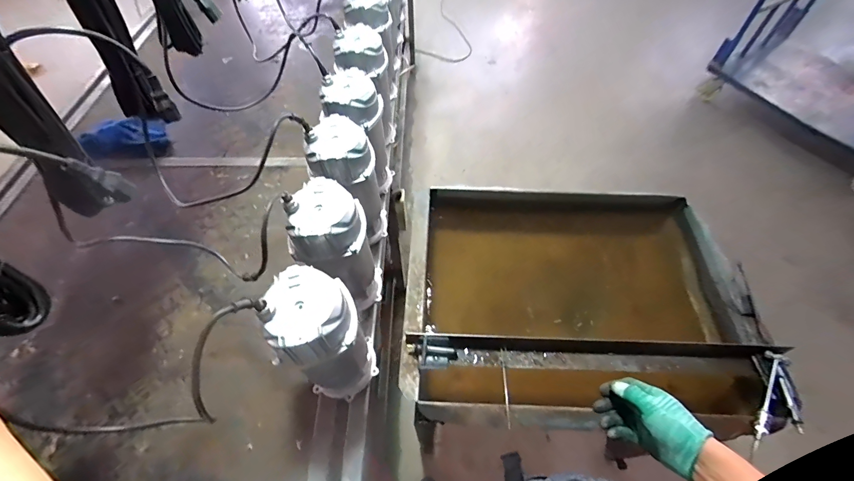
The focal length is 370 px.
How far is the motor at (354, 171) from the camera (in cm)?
81.4
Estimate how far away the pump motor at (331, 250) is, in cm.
72.4
